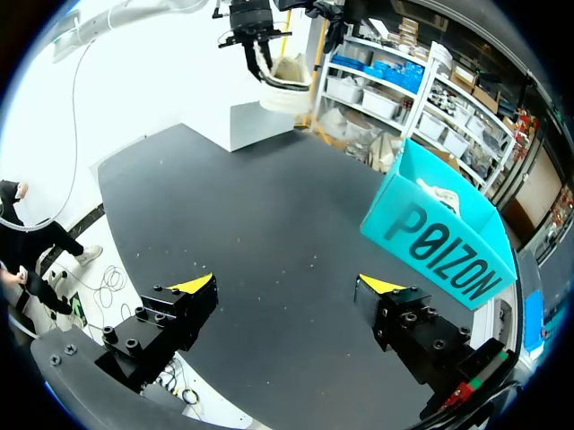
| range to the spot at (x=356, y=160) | 585 mm |
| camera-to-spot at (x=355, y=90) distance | 1719 mm |
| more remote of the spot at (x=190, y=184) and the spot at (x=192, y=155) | the spot at (x=192, y=155) |
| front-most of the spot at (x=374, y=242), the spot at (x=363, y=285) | the spot at (x=363, y=285) |
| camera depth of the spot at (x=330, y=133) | 2374 mm |
